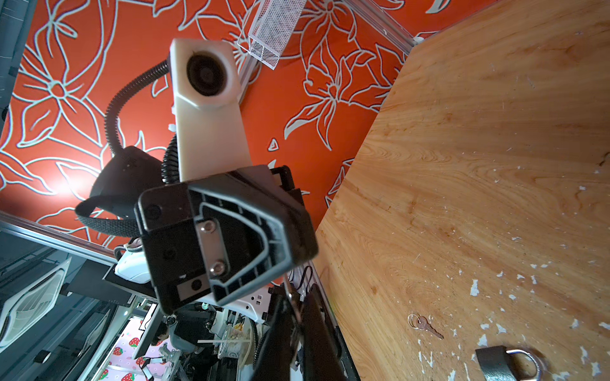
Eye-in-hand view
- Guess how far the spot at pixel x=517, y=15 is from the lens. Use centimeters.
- ~38.1 cm
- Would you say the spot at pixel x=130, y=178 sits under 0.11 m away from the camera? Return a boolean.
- false
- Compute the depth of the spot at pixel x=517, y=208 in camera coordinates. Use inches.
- ~10.5 in
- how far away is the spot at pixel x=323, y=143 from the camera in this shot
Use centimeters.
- ~74.5 cm
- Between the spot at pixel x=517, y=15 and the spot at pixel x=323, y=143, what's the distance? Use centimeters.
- ~49.7 cm
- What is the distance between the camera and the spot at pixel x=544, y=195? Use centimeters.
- ~24.9 cm
